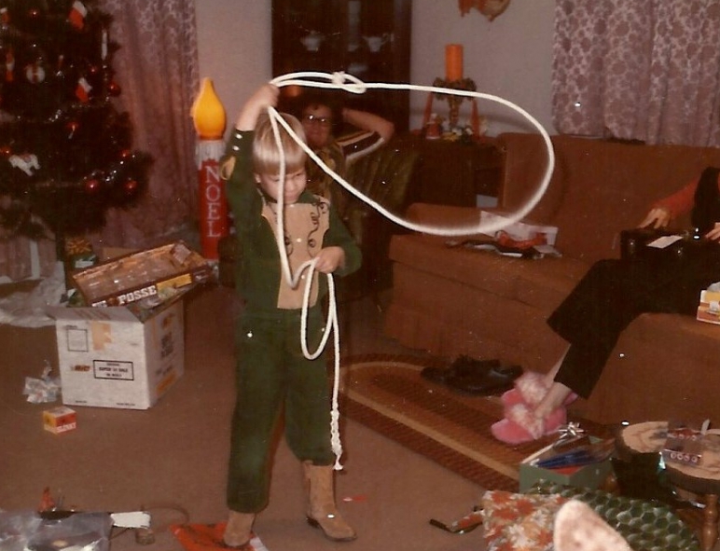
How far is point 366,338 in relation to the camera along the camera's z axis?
11.7 feet

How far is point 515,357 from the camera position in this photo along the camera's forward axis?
310 cm

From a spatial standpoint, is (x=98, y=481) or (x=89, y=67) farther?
(x=89, y=67)

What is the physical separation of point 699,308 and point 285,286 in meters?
1.32

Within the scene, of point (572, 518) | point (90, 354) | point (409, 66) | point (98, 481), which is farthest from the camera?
point (409, 66)

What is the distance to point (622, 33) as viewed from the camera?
3633 mm

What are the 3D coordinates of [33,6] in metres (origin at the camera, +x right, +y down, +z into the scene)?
(-1.24, -1.03, 3.44)

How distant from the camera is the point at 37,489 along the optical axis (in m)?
2.39

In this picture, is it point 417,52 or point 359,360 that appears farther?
point 417,52

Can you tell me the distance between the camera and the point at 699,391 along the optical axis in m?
2.51

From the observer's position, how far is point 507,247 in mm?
3240

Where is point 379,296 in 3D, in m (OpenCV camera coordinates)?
(0.08, 0.09, 3.95)

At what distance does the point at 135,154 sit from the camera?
3.79 meters

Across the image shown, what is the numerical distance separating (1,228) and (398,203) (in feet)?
6.03

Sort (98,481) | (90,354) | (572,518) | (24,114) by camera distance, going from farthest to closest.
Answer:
(24,114), (90,354), (98,481), (572,518)

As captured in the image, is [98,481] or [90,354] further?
[90,354]

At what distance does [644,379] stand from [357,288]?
1.42 metres

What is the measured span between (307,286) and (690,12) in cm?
230

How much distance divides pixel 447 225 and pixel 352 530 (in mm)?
1546

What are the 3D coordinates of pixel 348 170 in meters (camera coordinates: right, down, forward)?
(-0.05, -0.44, 3.72)

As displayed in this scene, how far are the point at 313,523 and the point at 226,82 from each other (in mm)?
2872

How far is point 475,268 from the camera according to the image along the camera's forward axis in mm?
3148

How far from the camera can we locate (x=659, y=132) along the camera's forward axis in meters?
3.62
